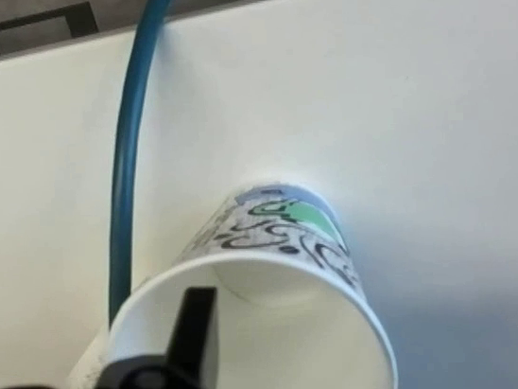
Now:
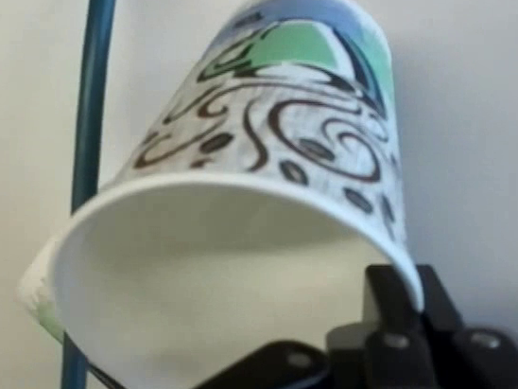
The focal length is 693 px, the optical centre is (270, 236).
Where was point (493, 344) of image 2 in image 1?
on the gripper
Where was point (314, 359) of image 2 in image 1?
on the gripper
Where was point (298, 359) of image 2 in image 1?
on the gripper
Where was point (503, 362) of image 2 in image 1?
on the gripper
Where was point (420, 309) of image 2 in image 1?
on the gripper
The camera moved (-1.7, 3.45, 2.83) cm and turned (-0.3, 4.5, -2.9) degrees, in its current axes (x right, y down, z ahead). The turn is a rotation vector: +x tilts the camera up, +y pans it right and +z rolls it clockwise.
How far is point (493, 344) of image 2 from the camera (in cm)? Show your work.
In image 1: it moves with the camera, so can't triangulate
Depth by eye ≈ 12.6 cm
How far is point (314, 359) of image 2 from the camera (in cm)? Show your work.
In image 1: it moves with the camera, so can't triangulate
Depth by eye ≈ 12.1 cm
